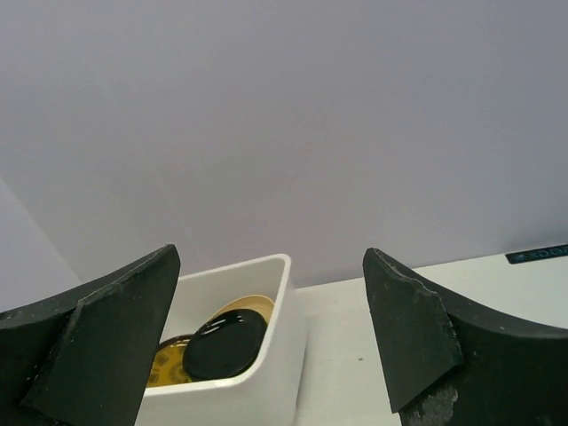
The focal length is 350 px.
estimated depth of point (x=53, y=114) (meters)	0.731
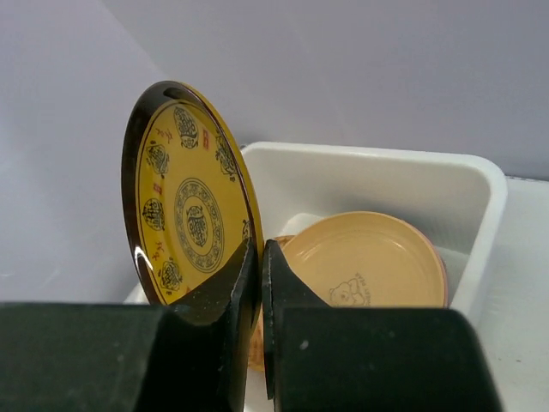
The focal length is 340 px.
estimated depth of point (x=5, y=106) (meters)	0.551
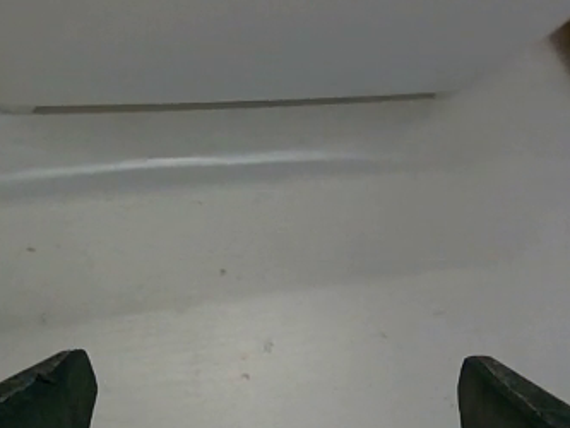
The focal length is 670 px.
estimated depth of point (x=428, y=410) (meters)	0.353
